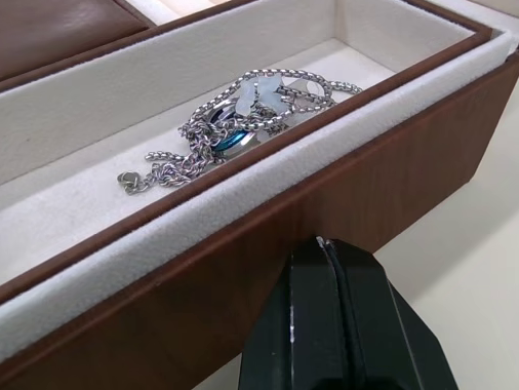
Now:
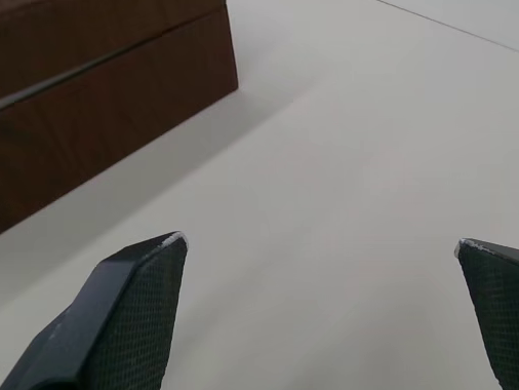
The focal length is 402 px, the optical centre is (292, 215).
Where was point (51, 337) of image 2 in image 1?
on the gripper
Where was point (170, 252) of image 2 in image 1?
on the gripper
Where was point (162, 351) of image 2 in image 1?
on the gripper
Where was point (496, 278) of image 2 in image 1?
on the gripper
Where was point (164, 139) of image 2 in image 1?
hidden
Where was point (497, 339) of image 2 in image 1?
on the gripper
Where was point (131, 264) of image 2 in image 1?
on the gripper
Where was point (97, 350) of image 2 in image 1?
on the gripper
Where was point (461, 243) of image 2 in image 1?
on the gripper
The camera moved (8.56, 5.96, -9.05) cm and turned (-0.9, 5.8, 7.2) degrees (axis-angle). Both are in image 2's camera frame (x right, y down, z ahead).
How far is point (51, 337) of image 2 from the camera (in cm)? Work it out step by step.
Match in image 1: it moves with the camera, so can't triangulate
Depth ≈ 5.9 cm
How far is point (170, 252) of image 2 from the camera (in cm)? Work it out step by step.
Match in image 1: it moves with the camera, so can't triangulate
Depth ≈ 8.9 cm
